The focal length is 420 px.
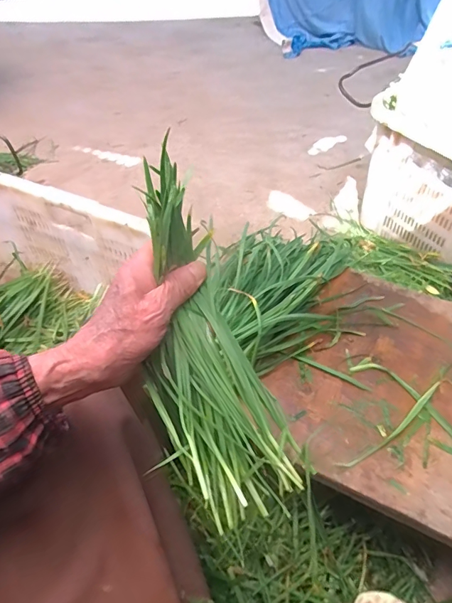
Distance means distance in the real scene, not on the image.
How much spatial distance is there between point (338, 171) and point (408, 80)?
0.479 meters

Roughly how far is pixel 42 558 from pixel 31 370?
0.596 ft

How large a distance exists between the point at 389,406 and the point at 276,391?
0.151 m

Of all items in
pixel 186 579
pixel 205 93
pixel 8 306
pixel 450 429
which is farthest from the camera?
pixel 205 93

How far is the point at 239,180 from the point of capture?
55.03 inches

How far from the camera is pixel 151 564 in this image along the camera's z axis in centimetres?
39.0

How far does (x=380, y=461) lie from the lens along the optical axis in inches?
20.41

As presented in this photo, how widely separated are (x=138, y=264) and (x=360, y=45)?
2.316 metres

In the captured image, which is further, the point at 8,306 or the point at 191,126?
the point at 191,126

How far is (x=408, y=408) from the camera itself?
56.4cm

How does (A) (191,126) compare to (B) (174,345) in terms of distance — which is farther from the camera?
(A) (191,126)

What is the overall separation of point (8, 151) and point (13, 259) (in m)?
0.796

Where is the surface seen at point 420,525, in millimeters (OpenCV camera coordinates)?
(219, 253, 475)

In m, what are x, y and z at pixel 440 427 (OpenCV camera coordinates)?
(0.280, 0.163, 0.548)

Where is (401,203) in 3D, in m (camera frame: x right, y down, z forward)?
(0.435, -0.243, 1.046)

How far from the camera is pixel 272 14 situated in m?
2.272

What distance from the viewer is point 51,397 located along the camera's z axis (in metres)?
0.312

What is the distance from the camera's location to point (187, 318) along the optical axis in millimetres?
347

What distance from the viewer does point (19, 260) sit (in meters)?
0.932

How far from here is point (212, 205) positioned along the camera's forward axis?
1.340m

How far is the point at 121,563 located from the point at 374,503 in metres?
0.289

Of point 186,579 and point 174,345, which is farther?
point 186,579

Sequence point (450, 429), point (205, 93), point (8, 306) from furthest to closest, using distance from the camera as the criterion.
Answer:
point (205, 93) → point (8, 306) → point (450, 429)
